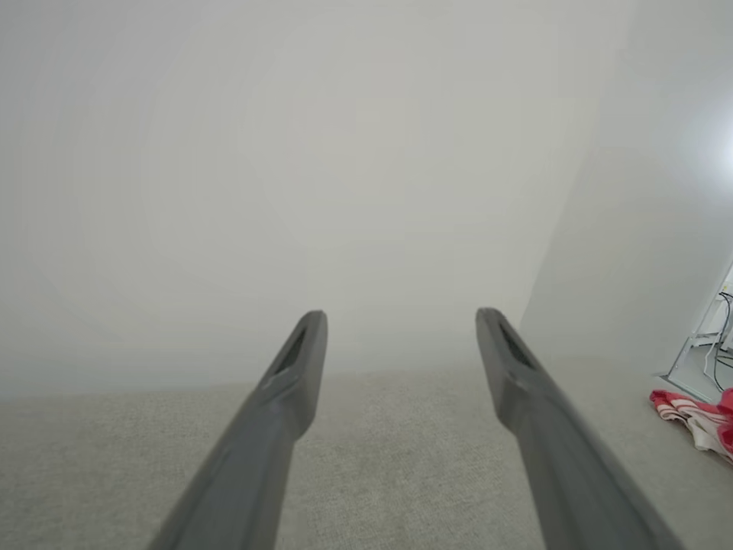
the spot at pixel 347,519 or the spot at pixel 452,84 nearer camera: The spot at pixel 347,519
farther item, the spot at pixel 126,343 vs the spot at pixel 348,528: The spot at pixel 126,343
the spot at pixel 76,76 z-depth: 31.7 centimetres
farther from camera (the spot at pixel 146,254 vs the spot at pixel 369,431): The spot at pixel 146,254
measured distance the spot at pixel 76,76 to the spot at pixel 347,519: 39.8 centimetres
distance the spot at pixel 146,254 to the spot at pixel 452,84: 39.8 centimetres
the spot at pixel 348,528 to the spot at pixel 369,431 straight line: 8.6 centimetres
